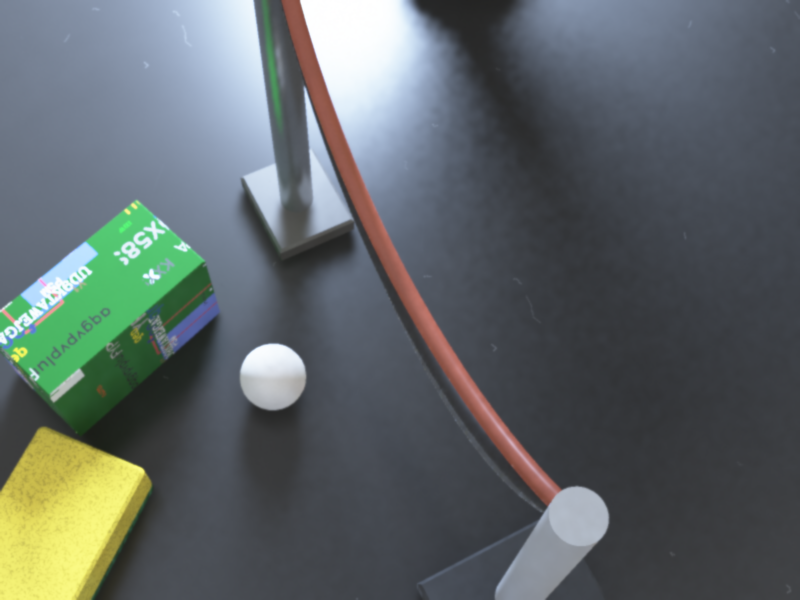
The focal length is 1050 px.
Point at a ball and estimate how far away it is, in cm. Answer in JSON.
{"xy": [272, 377], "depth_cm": 66.5}
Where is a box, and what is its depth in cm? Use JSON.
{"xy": [107, 316], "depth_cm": 64.0}
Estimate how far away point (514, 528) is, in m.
0.670
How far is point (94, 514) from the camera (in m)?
0.629
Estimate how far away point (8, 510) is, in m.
0.628
